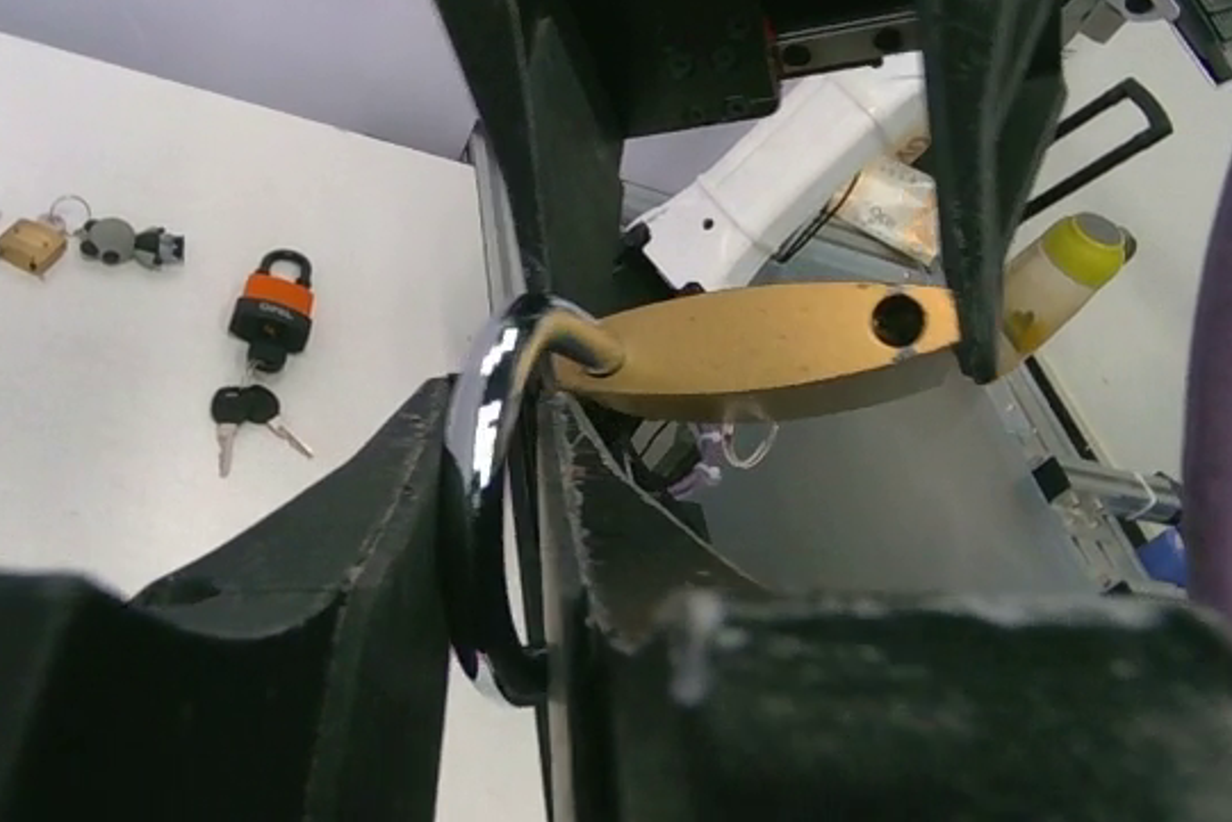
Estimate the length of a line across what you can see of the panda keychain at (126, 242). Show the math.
Actual size ≈ 5.8 cm
Edge pixels: (80, 238), (184, 249)
Size in the image = √((184 - 80)² + (249 - 238)²) = 105 px
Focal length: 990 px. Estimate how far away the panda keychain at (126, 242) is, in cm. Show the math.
Distance = focal length · actual size / size in the image = 990 · 5.8 / 105 = 54.7 cm
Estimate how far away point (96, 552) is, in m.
0.463
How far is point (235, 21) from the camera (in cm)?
74.8
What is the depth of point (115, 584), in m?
0.457
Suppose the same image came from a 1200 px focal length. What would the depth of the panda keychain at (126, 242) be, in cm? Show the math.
Distance = focal length · actual size / size in the image = 1200 · 5.8 / 105 = 66.3 cm
